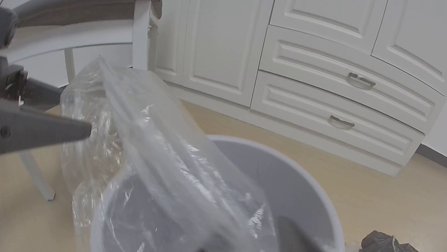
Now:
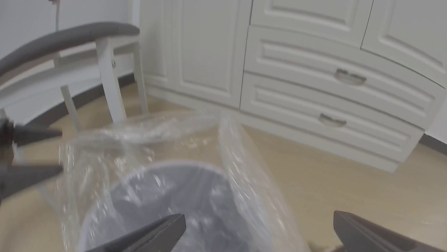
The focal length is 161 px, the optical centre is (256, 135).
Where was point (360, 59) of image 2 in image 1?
[370, 65]
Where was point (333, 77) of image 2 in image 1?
[345, 80]
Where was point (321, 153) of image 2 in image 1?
[327, 155]
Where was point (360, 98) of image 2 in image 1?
[368, 102]
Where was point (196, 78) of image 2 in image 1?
[207, 74]
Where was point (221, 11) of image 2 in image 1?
[241, 10]
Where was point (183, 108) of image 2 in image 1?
[189, 104]
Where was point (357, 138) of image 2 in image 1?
[363, 140]
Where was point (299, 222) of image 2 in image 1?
hidden
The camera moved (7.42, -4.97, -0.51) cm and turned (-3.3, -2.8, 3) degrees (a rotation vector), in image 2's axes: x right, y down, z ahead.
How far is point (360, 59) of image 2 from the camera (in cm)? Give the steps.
Match in image 1: (370, 65)
Lens distortion: too large to triangulate
Estimated depth: about 45.5 cm
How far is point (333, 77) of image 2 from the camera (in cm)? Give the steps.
Match in image 1: (345, 80)
Lens distortion: too large to triangulate
Estimated depth: about 51.9 cm
